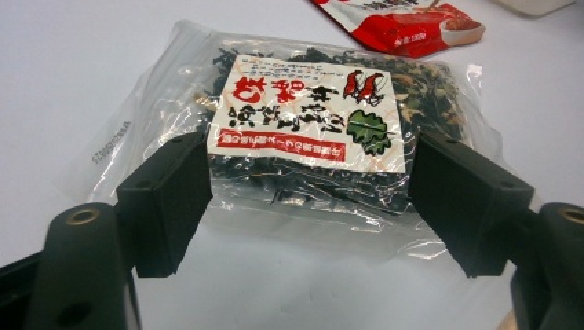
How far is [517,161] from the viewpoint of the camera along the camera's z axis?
0.726 feet

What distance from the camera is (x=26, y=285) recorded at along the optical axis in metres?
0.063

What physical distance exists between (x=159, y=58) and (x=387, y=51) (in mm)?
204

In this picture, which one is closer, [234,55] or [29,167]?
[29,167]

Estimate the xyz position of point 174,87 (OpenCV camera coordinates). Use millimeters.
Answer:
(-86, -57, 220)

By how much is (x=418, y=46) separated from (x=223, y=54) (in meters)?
0.182

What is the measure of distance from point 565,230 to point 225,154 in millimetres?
153

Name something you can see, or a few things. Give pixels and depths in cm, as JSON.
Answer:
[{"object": "bag", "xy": [303, 129], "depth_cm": 18.9}]

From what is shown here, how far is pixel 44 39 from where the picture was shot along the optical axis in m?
0.260

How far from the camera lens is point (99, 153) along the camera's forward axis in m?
0.192

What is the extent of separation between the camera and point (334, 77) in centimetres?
22.2

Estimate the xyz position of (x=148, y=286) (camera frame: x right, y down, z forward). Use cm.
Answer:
(-7.1, 6.1, 14.8)

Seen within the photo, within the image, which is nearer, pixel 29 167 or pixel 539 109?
pixel 29 167

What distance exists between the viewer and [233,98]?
204 mm

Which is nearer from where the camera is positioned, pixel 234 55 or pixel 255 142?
pixel 255 142

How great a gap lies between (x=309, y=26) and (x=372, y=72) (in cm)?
11.7

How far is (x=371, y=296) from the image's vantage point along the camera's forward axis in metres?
0.155

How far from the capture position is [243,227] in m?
0.170
